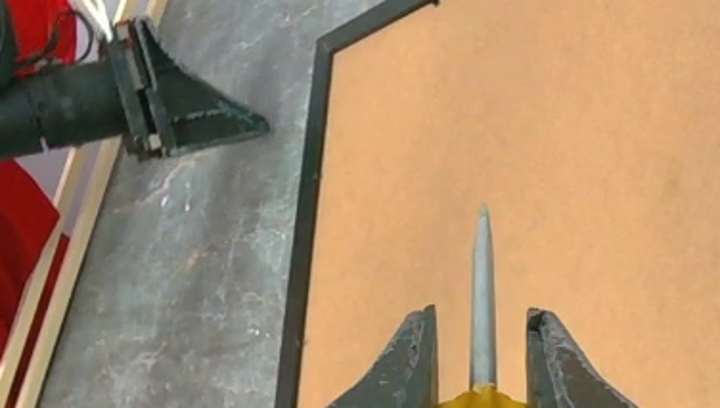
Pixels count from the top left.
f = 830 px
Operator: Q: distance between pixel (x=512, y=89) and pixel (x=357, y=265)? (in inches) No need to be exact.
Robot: 6 inches
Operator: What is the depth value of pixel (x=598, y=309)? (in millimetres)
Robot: 370 millimetres
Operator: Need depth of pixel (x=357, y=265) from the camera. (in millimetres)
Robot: 516 millimetres
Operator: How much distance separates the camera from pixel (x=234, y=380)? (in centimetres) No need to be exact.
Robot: 62 centimetres
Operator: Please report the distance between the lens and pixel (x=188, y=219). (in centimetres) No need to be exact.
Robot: 75 centimetres
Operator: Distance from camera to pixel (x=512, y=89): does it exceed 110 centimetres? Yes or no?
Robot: no
